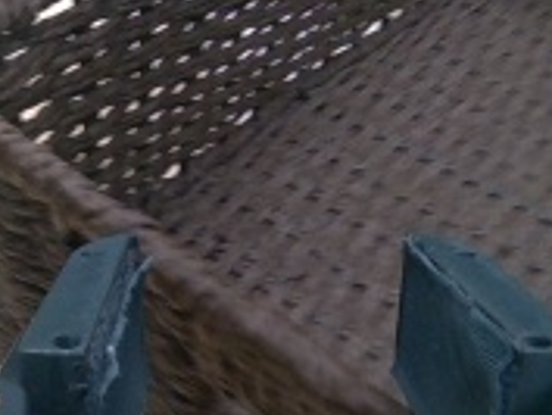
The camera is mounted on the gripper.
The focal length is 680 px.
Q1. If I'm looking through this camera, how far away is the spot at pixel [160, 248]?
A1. Approximately 12.0 cm.

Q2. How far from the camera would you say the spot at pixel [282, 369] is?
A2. It's about 10.4 cm away.

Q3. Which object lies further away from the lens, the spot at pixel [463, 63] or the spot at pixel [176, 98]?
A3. The spot at pixel [463, 63] sits farther back.

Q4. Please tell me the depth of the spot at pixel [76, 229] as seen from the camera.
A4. It's roughly 13.7 cm from the lens.

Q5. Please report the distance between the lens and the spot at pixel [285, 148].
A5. Somewhere near 30.3 cm.

